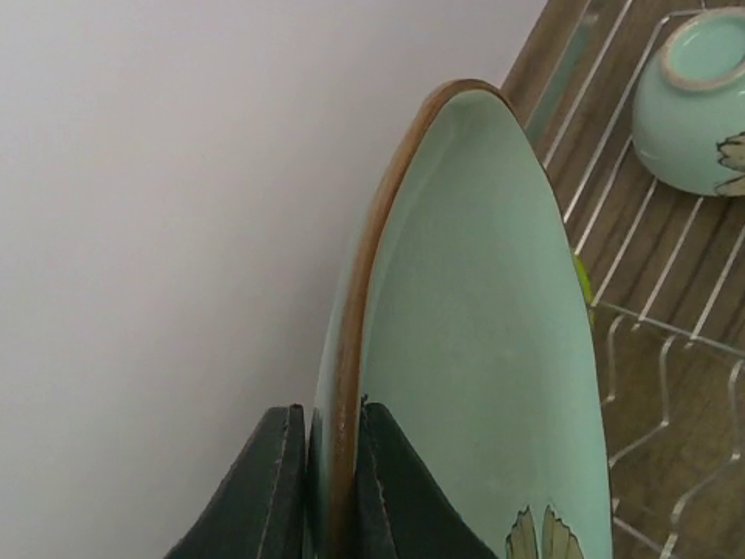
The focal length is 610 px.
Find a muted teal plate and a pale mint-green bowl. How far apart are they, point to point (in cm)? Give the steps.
Muted teal plate: at (460, 329), depth ≈ 15.3 cm
Pale mint-green bowl: at (722, 124), depth ≈ 32.3 cm
Offset across the image ≈ 19.7 cm
Depth offset = 32.3 - 15.3 = 17.0 cm
Distance = √(offset across the image² + depth offset²) = √(19.7² + 17.0²) = 26.0 cm
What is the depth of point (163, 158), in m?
0.40
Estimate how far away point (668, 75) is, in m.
0.34
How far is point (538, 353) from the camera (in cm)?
18.2
